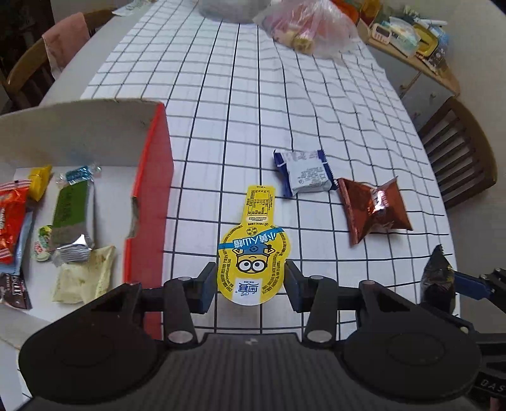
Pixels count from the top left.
A puck slides from the brown foil packet at <373, 205> horizontally toward the left border of the image. Will it go over the image's central vertical line?
yes
From the camera's viewpoint, should the brown foil packet at <373, 205> be moved left or right to close the sideways gap to the yellow minion snack pouch?
left
If only the left half of the picture were kept, would the green bar be cropped out?
no
Pulling the red box at <151, 196> to centre it in the picture: is the trailing edge its right or left side?
left
To make 'the yellow minion snack pouch is ___ the camera than the blue-and-white packet at <305, 172>' true, which would you put in the blank, farther from or closer to?
closer to
Would a gripper moving from the green bar to the yellow minion snack pouch need to go leftward in the frame?
no
